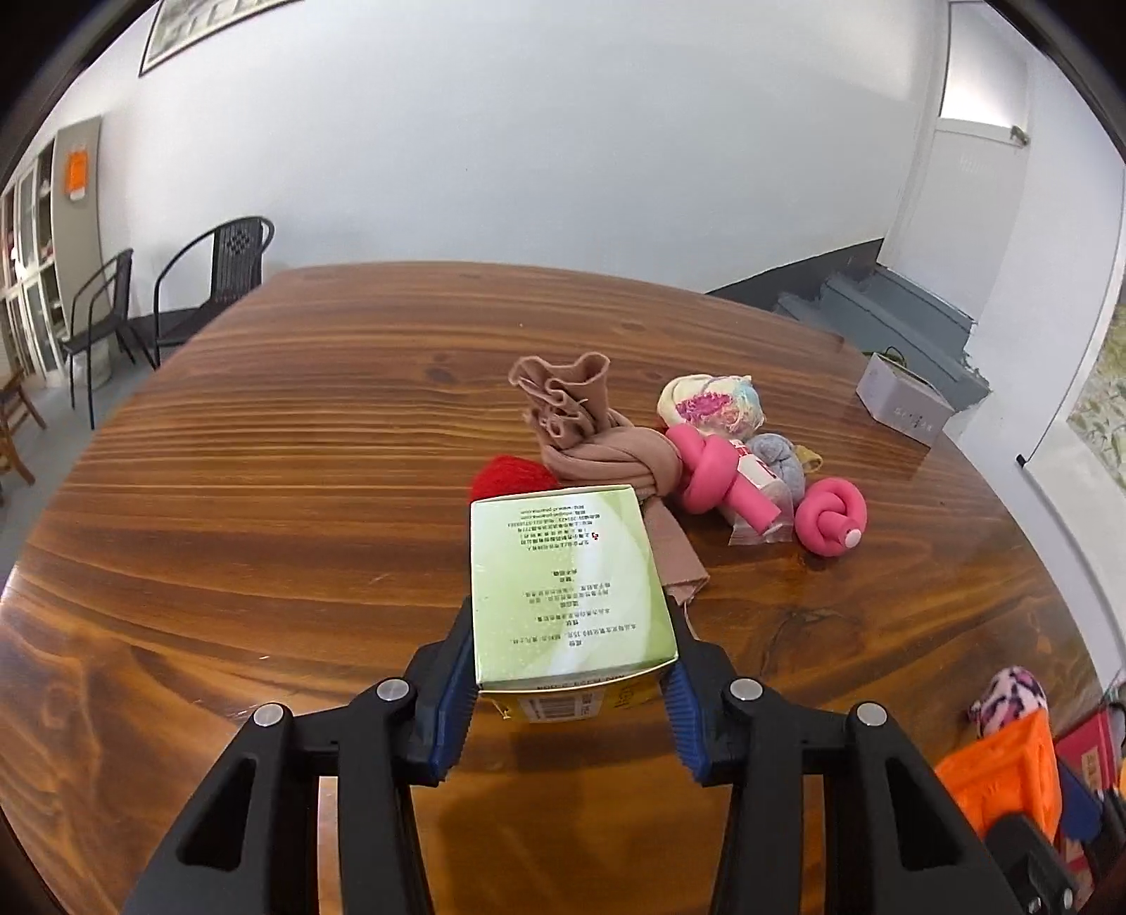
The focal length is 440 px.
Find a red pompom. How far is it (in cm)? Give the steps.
Location: (506, 474)
Edge pixels: (473, 480), (546, 469)
Size in pixels = sqrt((546 - 473)**2 + (480 - 469)**2) = 74 px
Actual size ~ 3.2 cm
Distance from the camera = focal length * actual size / size in pixels = 440 * 3.2 / 74 = 19.0 cm
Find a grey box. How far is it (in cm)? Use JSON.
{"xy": [897, 398], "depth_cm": 37.3}
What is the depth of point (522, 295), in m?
0.453
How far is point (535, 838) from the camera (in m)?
0.109
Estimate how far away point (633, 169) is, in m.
1.312
